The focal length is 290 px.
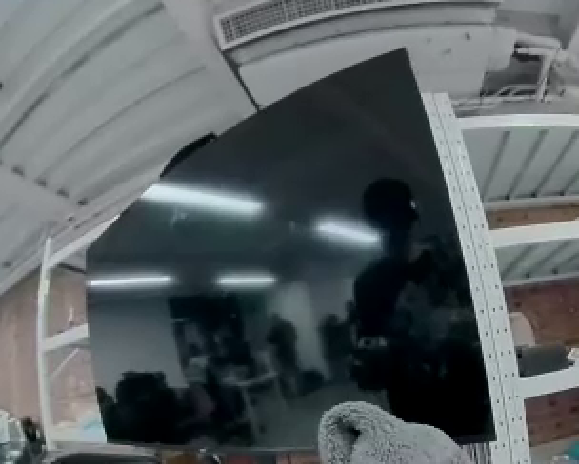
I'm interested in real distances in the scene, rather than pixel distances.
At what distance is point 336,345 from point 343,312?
0.058m

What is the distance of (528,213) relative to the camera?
130.4 cm

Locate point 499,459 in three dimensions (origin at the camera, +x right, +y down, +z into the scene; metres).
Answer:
(0.518, 0.575, 0.439)

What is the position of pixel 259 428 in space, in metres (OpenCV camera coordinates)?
(-0.086, 0.387, 0.512)

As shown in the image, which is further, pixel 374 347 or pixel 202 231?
pixel 202 231

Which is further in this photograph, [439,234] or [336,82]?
[336,82]

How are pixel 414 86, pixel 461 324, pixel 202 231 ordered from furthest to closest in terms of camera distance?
pixel 202 231 > pixel 414 86 > pixel 461 324

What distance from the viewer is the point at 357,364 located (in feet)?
1.399

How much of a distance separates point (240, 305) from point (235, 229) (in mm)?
166

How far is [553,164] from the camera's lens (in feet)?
3.301

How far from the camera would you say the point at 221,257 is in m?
0.672

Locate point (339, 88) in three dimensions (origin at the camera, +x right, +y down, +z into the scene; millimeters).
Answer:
(89, -306, 616)

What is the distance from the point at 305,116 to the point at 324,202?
21.6cm

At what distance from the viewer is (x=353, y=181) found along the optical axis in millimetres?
525

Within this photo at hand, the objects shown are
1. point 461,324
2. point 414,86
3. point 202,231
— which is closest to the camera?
point 461,324

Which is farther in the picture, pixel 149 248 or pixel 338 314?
pixel 149 248

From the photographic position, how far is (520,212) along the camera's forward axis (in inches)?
52.17

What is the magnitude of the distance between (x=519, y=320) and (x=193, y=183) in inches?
49.82

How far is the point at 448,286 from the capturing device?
375mm

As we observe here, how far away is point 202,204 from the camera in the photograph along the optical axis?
0.762 metres

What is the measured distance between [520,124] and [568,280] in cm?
96.2

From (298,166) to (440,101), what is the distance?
74.0 cm

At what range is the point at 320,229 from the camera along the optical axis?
536 millimetres
